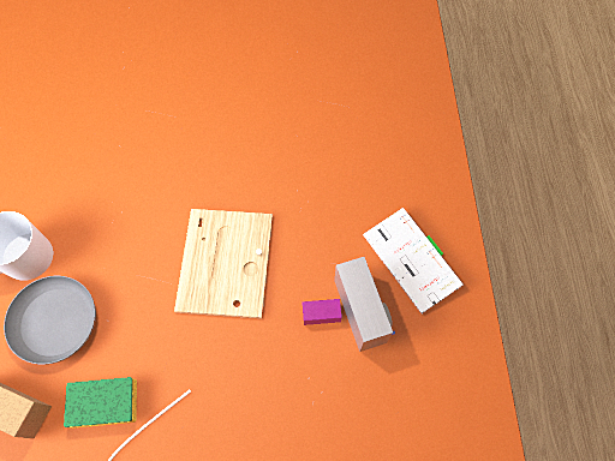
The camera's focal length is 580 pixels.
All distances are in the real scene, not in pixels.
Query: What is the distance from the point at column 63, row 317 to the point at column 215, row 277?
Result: 27 centimetres
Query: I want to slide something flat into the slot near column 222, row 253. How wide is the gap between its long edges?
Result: 3 centimetres
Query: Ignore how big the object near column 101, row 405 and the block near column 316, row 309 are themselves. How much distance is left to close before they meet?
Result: 29 centimetres
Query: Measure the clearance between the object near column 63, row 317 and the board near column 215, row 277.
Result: 13 centimetres
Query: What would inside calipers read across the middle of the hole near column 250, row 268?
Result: 3 centimetres
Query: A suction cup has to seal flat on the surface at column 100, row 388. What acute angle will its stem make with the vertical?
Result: 0 degrees
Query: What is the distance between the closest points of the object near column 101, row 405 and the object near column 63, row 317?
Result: 4 centimetres
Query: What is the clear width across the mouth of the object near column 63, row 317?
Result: 15 centimetres
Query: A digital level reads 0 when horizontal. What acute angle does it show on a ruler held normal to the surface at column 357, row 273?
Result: 90 degrees
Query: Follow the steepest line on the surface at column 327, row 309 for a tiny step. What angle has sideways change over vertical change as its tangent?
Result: 90 degrees
